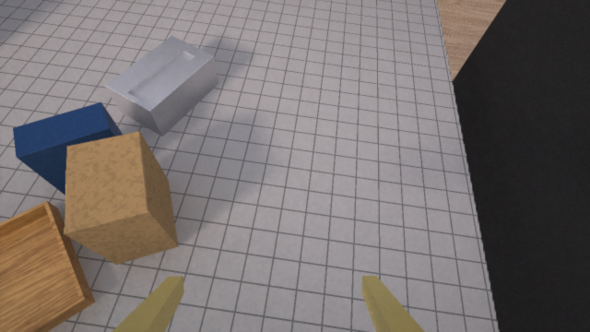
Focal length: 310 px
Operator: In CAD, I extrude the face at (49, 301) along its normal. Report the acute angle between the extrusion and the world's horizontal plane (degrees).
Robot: Roughly 90 deg.
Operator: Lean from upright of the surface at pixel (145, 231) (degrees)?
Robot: Roughly 0 deg.
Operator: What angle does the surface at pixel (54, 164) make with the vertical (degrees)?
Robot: Roughly 0 deg.
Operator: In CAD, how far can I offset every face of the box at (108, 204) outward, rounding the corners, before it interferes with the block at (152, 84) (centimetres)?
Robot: Roughly 5.5 cm.
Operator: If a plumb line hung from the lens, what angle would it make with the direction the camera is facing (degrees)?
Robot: Roughly 31 deg.
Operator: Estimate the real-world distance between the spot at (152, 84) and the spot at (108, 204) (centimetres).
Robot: Roughly 15.9 cm.
